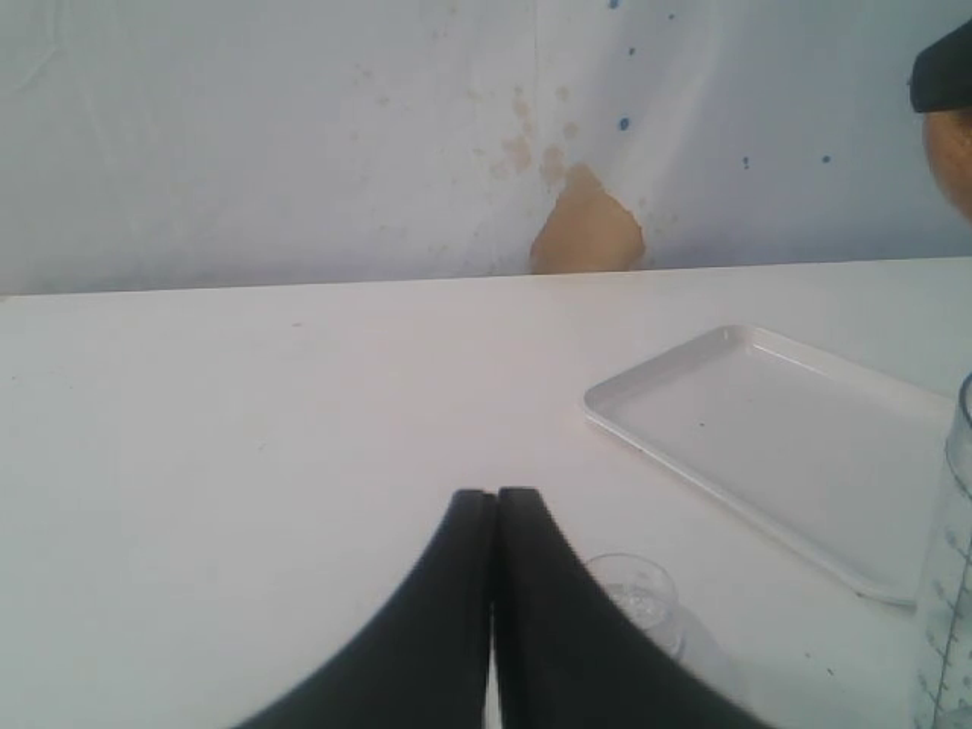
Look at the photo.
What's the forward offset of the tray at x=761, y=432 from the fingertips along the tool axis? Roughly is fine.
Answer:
The approach-axis offset between the TCP and the tray at x=761, y=432 is 31 cm.
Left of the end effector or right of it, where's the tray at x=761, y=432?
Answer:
Compared with the jaws, the tray at x=761, y=432 is off to the right.
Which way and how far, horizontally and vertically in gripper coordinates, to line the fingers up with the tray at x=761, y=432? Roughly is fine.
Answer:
To line the gripper up with the tray at x=761, y=432 in its own frame, it should move 17 cm right and 15 cm down.
